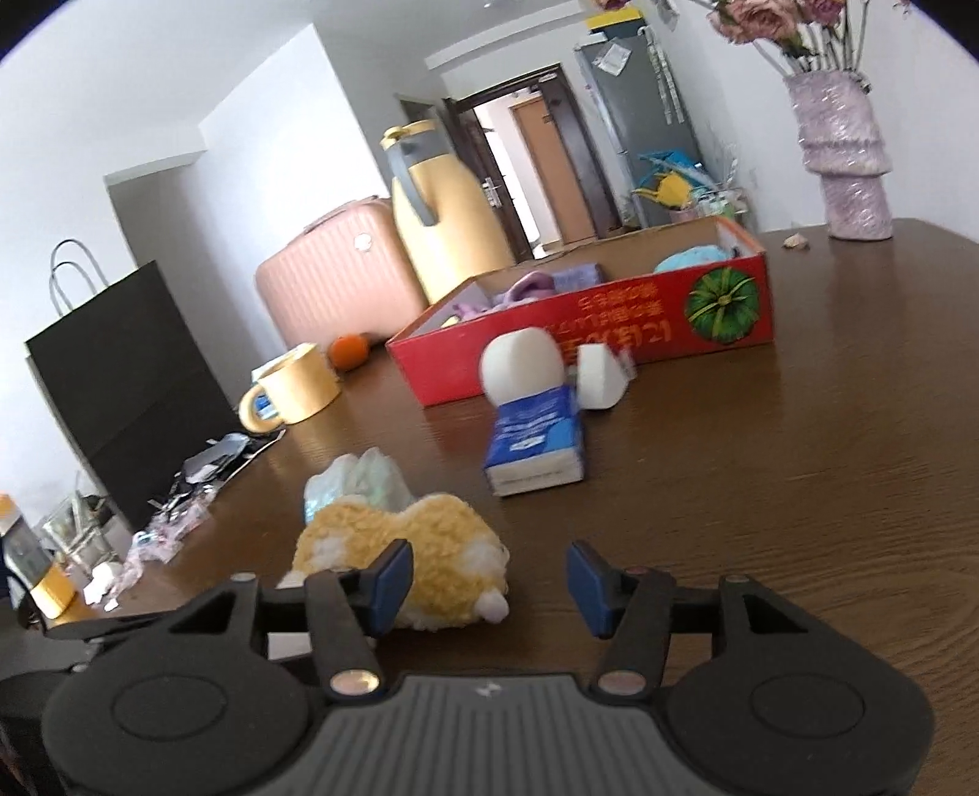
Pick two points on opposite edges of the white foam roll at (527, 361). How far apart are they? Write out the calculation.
Actual size: about 6.3 cm
Edge pixels: (480, 376), (560, 352)
Size in the image = sqrt((560 - 480)^2 + (376 - 352)^2) = 84 px
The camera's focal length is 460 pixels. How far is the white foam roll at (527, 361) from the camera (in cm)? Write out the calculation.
Depth = focal length * actual size / size in the image = 460 * 6.3 / 84 = 34.5 cm
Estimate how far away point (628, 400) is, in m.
0.310
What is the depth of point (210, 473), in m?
0.504
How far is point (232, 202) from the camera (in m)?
2.880
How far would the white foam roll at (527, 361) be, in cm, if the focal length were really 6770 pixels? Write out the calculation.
Depth = focal length * actual size / size in the image = 6770 * 6.3 / 84 = 507.8 cm
